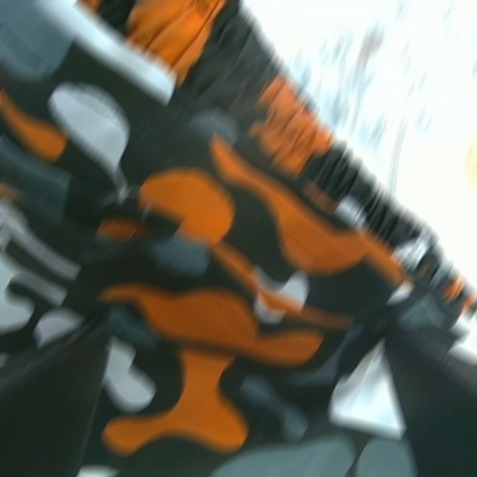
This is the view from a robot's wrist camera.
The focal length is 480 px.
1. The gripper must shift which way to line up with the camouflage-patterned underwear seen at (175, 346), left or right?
left
